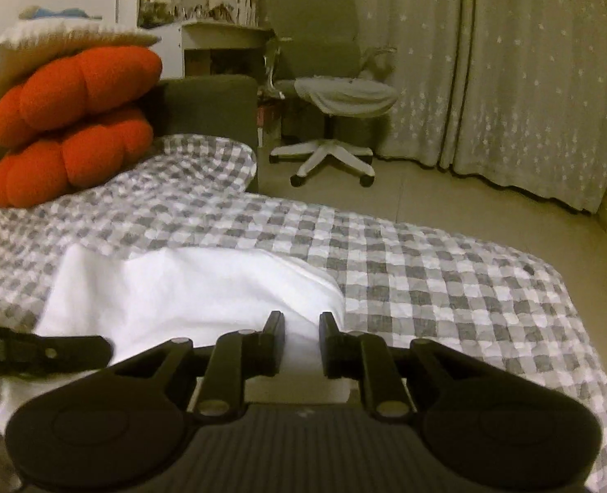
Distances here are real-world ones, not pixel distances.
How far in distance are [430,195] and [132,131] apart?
4.144ft

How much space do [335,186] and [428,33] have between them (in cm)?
99.9

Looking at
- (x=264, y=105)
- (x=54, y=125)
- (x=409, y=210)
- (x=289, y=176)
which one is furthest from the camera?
(x=264, y=105)

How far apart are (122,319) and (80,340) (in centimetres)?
3.6

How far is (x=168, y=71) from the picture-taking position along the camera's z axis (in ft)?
3.04

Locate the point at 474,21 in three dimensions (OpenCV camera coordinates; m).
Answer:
(0.872, -1.145, 1.056)

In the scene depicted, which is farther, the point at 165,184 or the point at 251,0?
the point at 251,0

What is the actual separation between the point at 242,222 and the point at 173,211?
3.30 inches

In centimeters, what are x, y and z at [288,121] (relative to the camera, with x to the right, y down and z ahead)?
(-9.2, -75.6, 175.0)

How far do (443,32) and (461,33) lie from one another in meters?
0.10

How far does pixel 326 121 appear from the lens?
1419 mm

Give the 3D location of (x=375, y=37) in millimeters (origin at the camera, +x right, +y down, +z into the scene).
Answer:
(385, -1114, 1323)

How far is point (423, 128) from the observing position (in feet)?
4.96

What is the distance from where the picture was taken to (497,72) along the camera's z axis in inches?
45.74

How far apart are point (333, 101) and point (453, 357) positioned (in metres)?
1.16

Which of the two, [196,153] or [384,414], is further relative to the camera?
[196,153]

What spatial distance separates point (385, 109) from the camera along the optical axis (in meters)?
1.19

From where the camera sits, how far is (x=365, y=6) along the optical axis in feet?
4.06

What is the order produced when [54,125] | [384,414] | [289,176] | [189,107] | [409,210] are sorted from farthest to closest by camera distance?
[289,176] → [409,210] → [189,107] → [54,125] → [384,414]

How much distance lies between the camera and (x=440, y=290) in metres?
0.23

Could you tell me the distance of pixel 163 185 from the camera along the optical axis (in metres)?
0.40

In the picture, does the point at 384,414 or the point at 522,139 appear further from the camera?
the point at 522,139

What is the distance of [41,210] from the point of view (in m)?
0.34
